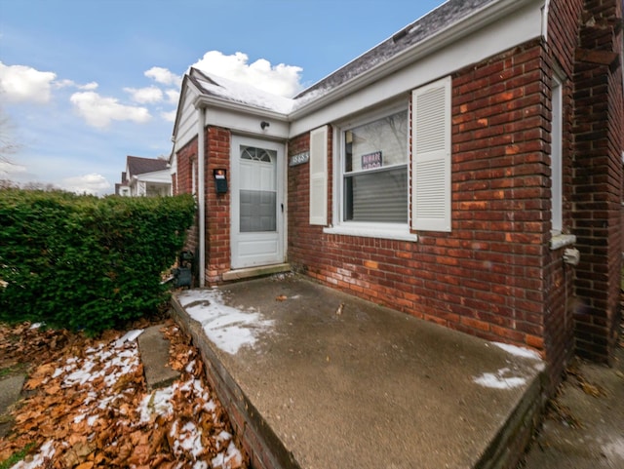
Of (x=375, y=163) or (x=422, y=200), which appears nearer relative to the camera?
(x=422, y=200)

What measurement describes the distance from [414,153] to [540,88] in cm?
112

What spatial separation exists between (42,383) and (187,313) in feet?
4.35

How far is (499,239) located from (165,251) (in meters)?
3.92

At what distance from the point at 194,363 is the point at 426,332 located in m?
2.33

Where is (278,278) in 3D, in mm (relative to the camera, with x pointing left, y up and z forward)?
(594, -775, 4672)

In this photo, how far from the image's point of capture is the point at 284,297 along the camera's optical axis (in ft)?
12.0

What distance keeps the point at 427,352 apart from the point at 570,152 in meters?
2.63

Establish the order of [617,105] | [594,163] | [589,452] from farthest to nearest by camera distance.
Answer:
1. [617,105]
2. [594,163]
3. [589,452]

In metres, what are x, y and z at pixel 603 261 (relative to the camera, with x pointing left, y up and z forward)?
(-3.00, -0.28, 2.73)

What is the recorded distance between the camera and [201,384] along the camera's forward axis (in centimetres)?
238

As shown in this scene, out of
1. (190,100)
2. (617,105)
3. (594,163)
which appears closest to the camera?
(594,163)

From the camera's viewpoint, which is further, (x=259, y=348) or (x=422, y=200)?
(x=422, y=200)

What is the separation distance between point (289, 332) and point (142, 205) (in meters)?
2.57

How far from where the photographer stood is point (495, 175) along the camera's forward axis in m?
2.34

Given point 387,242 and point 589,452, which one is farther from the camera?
point 387,242

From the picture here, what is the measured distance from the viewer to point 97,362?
110 inches

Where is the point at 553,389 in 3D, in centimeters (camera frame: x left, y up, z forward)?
(-202, -130, 222)

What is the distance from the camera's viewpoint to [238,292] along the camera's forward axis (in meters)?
3.96

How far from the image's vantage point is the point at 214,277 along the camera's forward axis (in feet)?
13.9

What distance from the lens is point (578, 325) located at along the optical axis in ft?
9.25

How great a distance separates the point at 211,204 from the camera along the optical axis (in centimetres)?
423

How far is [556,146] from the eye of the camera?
2646mm
